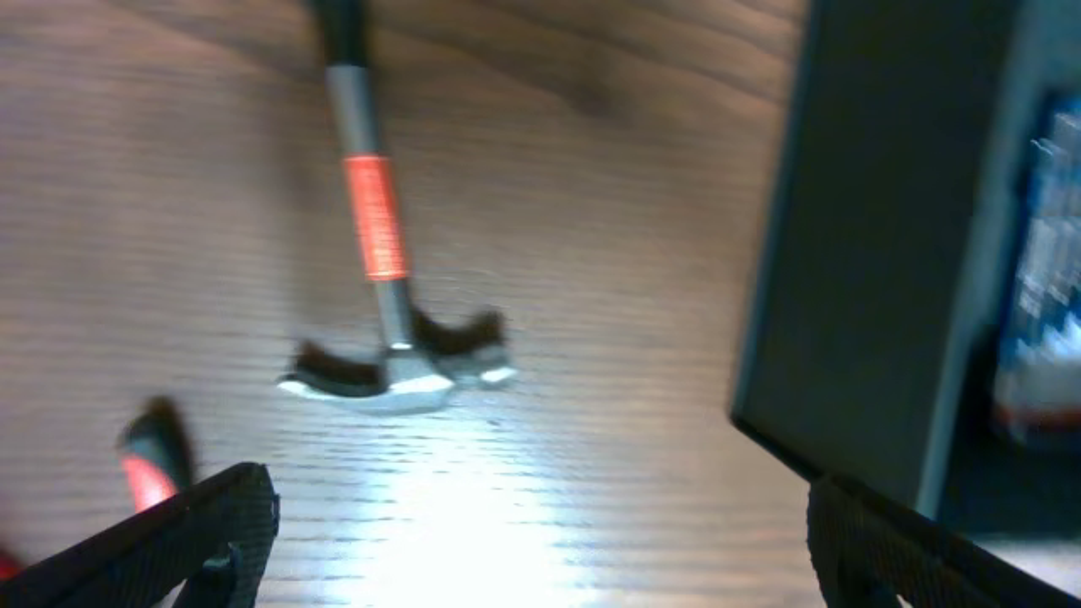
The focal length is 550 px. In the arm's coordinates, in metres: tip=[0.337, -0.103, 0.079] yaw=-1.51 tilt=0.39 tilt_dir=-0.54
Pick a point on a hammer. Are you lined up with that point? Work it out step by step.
Hammer: at (407, 385)
Spot straight below the gripper: (486, 383)
Gap right in the picture ≈ -0.023 m
Gap up in the picture ≈ 0.000 m
Picture right, in the arm's axes = (cos(yaw), sin(yaw)) = (cos(-1.51), sin(-1.51)) = (0.061, -0.998)
Picture up, in the arm's axes = (-sin(yaw), cos(yaw)) = (0.998, 0.061)
Move = gap right × picture right + gap up × picture up = -0.023 × (0.061, -0.998) + 0.000 × (0.998, 0.061) = (-0.001, 0.023) m
New position = tip + move = (0.337, -0.103) + (-0.001, 0.023) = (0.336, -0.080) m
Length of the move = √((-0.001)² + 0.023²) = 0.023 m
Lined up (within 0.02 m)? 0.023 ≥ 0.02, so no
